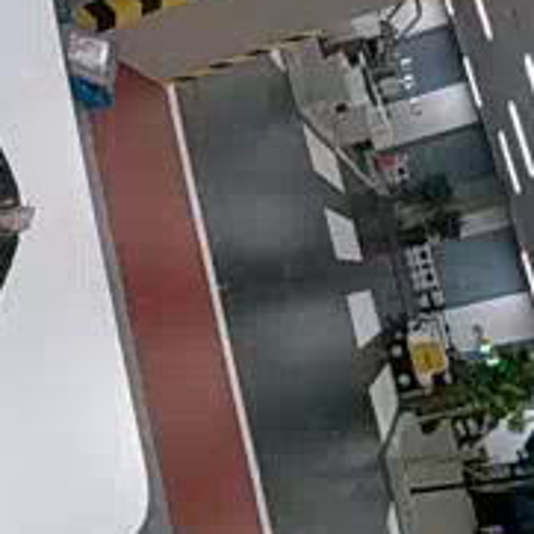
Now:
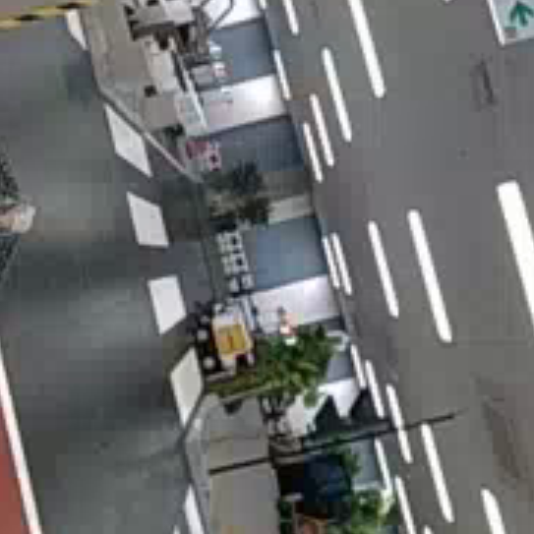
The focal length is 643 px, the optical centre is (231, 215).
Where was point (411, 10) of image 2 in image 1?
out of view
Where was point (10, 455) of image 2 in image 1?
[243, 454]
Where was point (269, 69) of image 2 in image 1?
[459, 77]
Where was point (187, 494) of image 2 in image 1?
[389, 510]
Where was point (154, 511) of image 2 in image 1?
[362, 522]
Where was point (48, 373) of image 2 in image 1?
[269, 380]
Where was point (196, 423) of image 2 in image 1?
[394, 440]
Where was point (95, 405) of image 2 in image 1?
[307, 414]
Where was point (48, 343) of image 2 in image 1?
[267, 352]
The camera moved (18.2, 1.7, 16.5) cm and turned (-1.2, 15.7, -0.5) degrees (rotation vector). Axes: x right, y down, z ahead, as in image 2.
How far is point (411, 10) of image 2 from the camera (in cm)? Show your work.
In image 1: out of view, so can't triangulate
Depth ≈ 473.4 cm
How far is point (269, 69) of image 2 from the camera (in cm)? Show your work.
In image 1: (459, 77)
Lens distortion: small
Without the rotation = (459, 77) rotated by (1.2, -15.7, 0.5) degrees = (276, 72)
Parallax in x = 276 - 269 = 7 px, too small to triangulate
Depth ≈ 1128.4 cm
